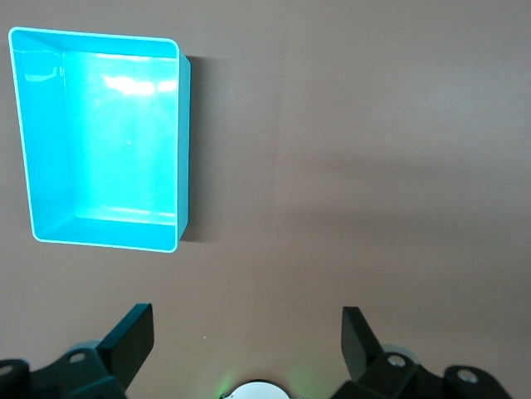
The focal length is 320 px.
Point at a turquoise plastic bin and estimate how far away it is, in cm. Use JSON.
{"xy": [104, 99], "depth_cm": 56.2}
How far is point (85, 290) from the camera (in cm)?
65.1
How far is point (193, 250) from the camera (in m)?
0.626
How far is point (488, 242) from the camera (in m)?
0.610
